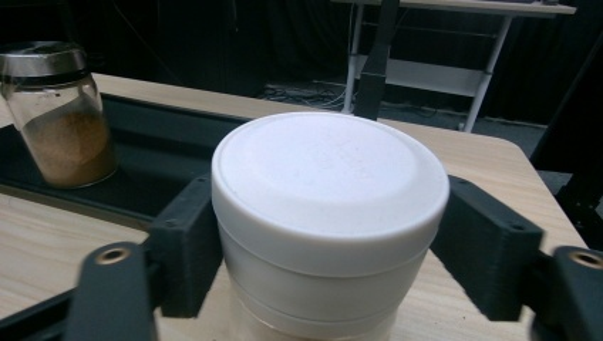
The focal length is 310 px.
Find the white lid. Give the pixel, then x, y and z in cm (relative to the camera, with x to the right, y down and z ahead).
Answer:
(327, 176), at (0.6, 0.2, 7.4)

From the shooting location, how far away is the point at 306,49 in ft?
7.53

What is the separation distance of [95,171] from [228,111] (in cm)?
23.7

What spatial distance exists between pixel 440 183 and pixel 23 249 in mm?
282

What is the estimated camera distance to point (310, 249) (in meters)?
0.06

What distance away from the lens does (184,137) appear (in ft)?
1.23

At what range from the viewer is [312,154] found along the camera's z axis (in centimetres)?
8.2

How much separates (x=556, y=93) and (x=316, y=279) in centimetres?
249.5

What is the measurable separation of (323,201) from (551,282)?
0.05 meters

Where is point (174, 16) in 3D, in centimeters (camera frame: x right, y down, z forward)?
(-70.5, -85.9, 171.1)

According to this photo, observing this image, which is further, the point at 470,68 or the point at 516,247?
the point at 470,68

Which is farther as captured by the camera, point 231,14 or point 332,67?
point 332,67

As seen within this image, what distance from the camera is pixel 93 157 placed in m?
0.27

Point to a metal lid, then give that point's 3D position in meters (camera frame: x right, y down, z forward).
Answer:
(43,63), at (-0.187, -0.078, 0.223)

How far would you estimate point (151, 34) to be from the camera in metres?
1.80

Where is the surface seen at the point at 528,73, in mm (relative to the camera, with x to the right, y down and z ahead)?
(1404, -601, 1895)

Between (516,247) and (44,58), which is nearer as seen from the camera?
(516,247)

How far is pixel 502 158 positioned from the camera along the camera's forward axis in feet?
1.26

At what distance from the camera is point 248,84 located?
218.0 centimetres
